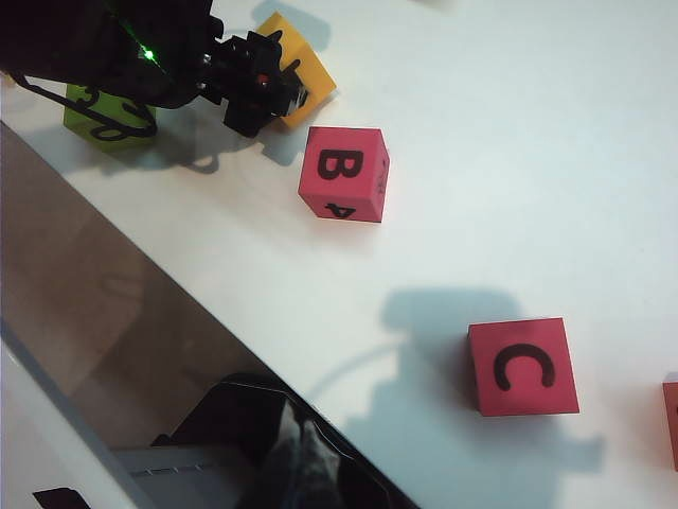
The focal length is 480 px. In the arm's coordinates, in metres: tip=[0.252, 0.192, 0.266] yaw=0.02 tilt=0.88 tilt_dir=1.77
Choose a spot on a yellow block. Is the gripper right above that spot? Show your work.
Yellow block: at (311, 73)
Where the gripper would land: (409, 418)
Offset right in the picture: about -0.064 m
Offset up in the picture: about 0.246 m
Picture right, in the arm's axes = (cos(yaw), sin(yaw)) = (cos(0.02), sin(0.02)) = (1.000, 0.020)
Picture up, in the arm's axes = (-sin(yaw), cos(yaw)) = (-0.020, 1.000)
Move = offset right * picture right + offset up * picture up = -0.064 * (1.000, 0.020) + 0.246 * (-0.020, 1.000) = (-0.069, 0.245) m
Target = tip + move = (0.252, 0.192) + (-0.069, 0.245) = (0.183, 0.437) m
Length of the move = sqrt((-0.069)^2 + 0.245^2) = 0.255 m
Lined up (within 0.02 m)? 0.255 >= 0.02, so no
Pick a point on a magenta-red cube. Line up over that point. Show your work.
Magenta-red cube: at (344, 172)
Where the gripper would land: (409, 418)
Offset right in the picture: about -0.034 m
Offset up in the picture: about 0.156 m
Picture right, in the arm's axes = (cos(yaw), sin(yaw)) = (cos(0.02), sin(0.02)) = (1.000, 0.020)
Picture up, in the arm's axes = (-sin(yaw), cos(yaw)) = (-0.020, 1.000)
Move = offset right * picture right + offset up * picture up = -0.034 * (1.000, 0.020) + 0.156 * (-0.020, 1.000) = (-0.037, 0.155) m
Target = tip + move = (0.252, 0.192) + (-0.037, 0.155) = (0.215, 0.347) m
Length of the move = sqrt((-0.037)^2 + 0.155^2) = 0.159 m
Already lined up (within 0.02 m)? 0.159 >= 0.02, so no
